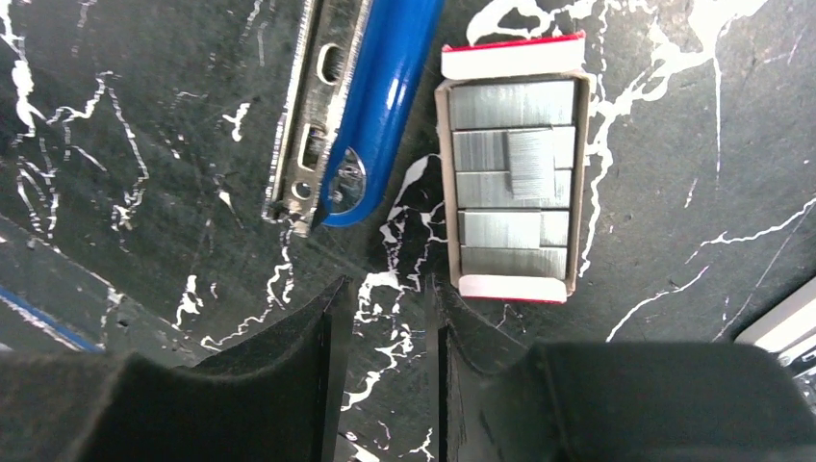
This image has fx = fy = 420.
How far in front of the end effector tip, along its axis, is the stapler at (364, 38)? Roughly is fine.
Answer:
Close to 2 cm.
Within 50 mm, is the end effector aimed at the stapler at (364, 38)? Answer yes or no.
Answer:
No.
